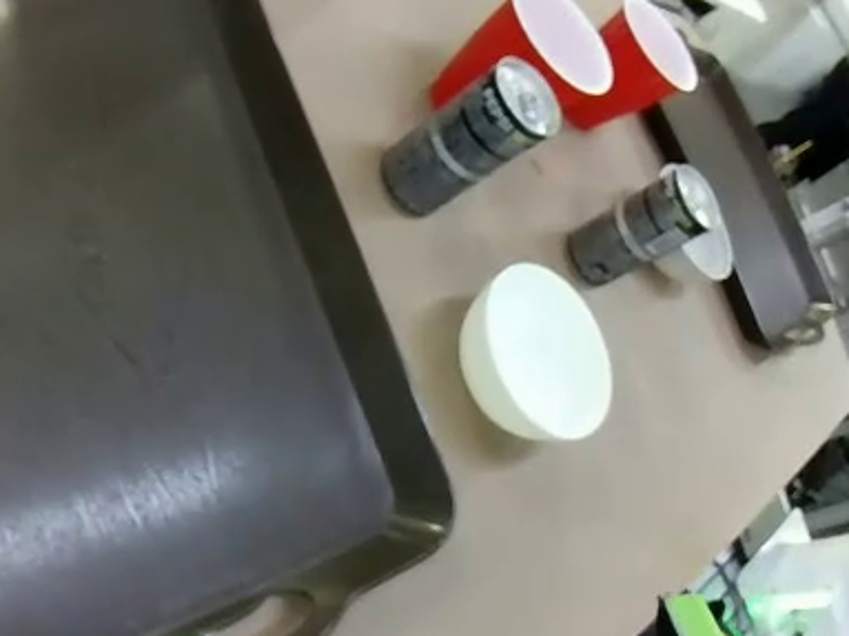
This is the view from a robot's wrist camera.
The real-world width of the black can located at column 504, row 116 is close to 0.05 metres.
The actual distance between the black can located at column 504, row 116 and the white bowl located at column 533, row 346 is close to 0.14 metres.
